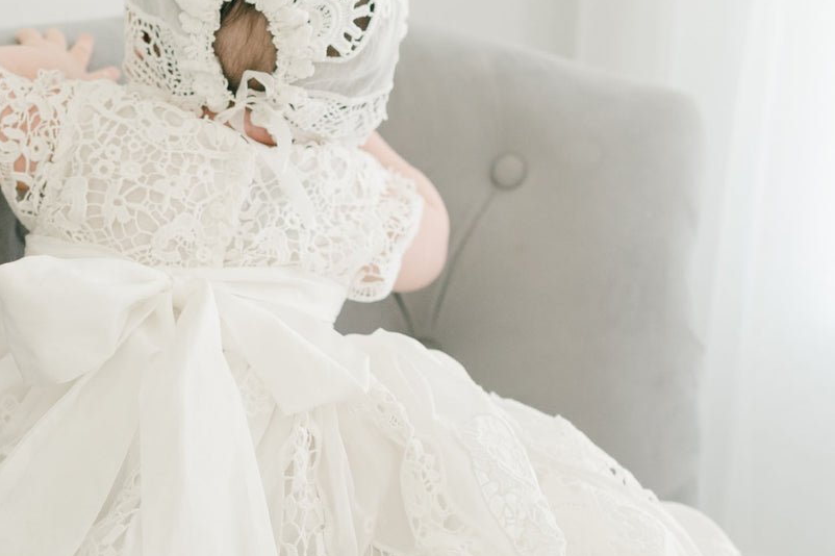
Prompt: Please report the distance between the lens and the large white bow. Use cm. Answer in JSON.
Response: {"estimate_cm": 89.7}

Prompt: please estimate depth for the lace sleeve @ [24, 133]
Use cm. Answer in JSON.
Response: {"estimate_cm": 102.2}

